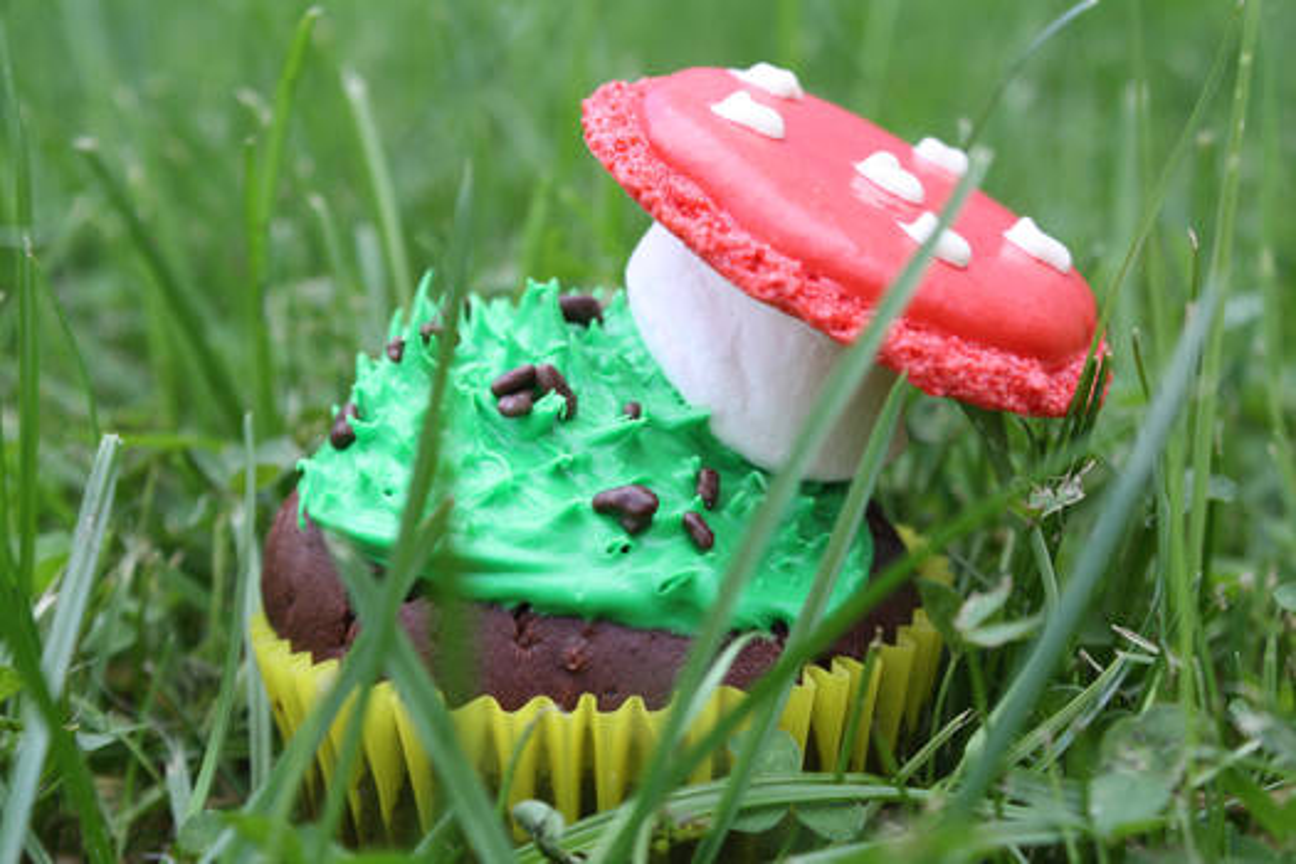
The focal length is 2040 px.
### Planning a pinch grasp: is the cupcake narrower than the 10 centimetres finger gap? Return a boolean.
True

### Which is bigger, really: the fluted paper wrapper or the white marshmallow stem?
The fluted paper wrapper

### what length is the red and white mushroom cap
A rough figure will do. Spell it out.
Five centimetres

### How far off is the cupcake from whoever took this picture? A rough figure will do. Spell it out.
Twenty centimetres

